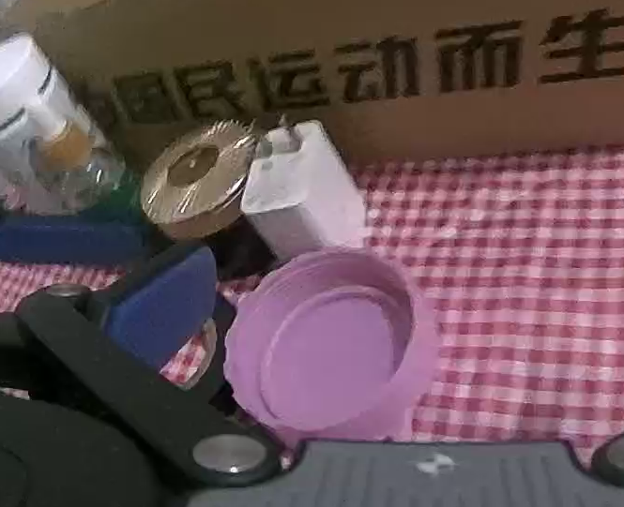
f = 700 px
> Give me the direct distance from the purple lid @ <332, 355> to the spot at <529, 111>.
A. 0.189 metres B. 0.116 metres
B. 0.116 metres
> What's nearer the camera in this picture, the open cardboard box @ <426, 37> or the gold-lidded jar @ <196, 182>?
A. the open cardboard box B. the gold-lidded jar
A. the open cardboard box
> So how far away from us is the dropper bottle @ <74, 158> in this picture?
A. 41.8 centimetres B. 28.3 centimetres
B. 28.3 centimetres
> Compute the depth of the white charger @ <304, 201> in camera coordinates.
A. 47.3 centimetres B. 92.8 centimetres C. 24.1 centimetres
C. 24.1 centimetres
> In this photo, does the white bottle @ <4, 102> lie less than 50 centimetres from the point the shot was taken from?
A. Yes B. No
A. Yes
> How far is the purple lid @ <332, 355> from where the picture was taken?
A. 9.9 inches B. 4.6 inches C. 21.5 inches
A. 9.9 inches
